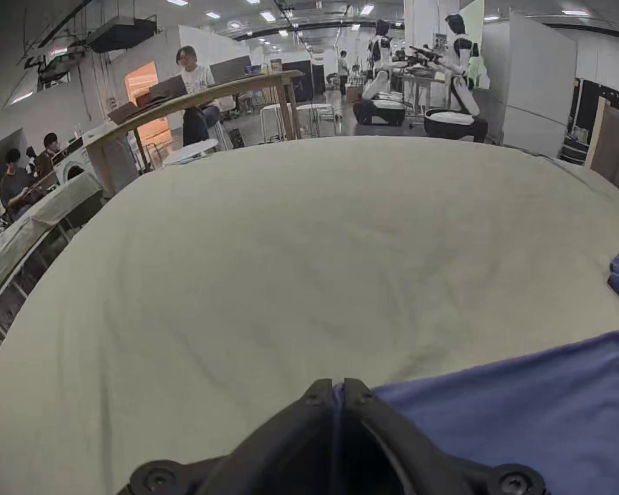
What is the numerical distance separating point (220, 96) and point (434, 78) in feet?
8.852

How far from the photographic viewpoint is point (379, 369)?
0.172 meters

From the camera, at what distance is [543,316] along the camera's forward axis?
0.569ft

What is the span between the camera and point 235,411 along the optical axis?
0.518 ft

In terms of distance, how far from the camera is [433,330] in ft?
0.628

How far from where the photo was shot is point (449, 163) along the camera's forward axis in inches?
20.48

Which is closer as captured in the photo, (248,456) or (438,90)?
(248,456)

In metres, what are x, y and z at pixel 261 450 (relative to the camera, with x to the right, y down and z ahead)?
(-0.018, 0.068, 0.064)

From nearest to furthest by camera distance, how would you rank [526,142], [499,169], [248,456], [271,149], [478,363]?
1. [248,456]
2. [478,363]
3. [499,169]
4. [271,149]
5. [526,142]

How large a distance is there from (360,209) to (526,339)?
0.283m

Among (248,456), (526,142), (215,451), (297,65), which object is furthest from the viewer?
(297,65)

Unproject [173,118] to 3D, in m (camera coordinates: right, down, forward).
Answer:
(-3.652, -3.489, 5.512)

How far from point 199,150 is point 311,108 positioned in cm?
120.8

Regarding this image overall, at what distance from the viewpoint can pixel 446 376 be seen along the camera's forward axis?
0.458 ft

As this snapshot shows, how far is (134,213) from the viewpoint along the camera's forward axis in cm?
52.9

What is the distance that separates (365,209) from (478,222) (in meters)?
0.177

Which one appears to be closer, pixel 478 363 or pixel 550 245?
pixel 478 363

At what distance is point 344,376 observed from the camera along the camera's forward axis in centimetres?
17.2

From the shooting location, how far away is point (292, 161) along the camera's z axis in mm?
602

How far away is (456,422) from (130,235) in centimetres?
58.4

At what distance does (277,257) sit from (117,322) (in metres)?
0.228

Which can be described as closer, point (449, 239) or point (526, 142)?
point (449, 239)

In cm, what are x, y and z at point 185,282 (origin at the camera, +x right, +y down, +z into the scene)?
(-15.7, 4.0, 28.8)
